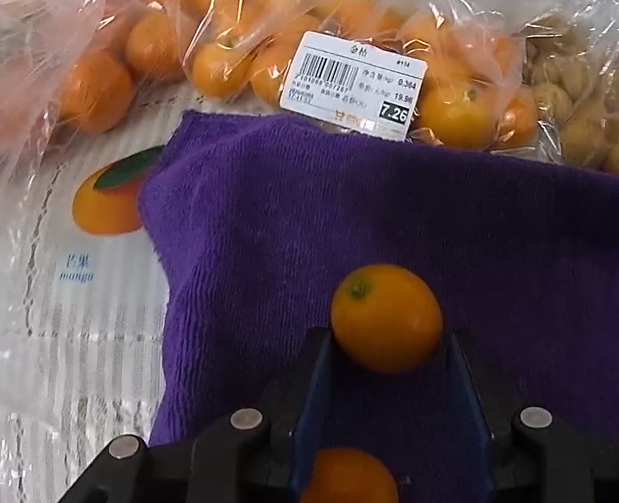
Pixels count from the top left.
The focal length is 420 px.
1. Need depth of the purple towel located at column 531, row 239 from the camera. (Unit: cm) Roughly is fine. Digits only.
14
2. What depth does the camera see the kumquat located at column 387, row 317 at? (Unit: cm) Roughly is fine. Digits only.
11
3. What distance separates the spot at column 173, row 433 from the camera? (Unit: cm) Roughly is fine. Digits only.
10
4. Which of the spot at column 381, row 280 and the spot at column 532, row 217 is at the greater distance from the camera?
spot at column 532, row 217
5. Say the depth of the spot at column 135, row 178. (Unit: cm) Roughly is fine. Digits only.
17
